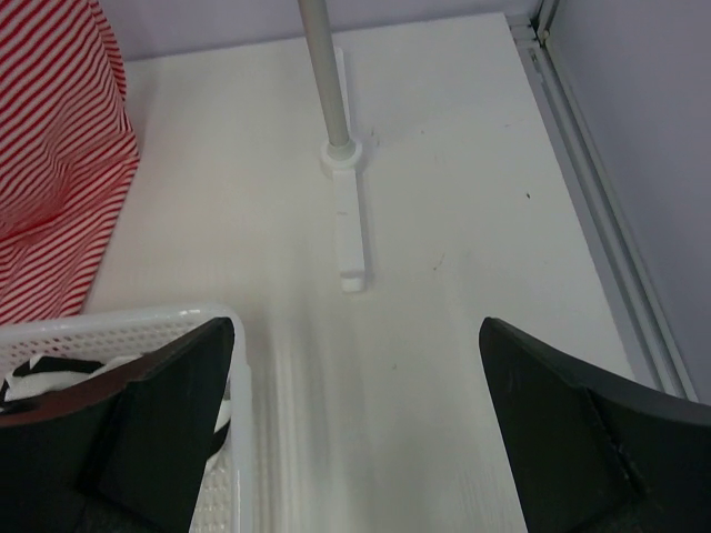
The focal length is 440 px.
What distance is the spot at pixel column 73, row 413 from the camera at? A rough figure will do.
About 7 centimetres from the camera.

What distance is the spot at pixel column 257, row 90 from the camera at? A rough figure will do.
About 62 centimetres from the camera.

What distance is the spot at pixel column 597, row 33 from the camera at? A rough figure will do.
About 56 centimetres from the camera.

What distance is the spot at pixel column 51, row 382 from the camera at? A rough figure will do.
About 38 centimetres from the camera.

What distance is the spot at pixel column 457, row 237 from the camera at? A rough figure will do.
About 51 centimetres from the camera.

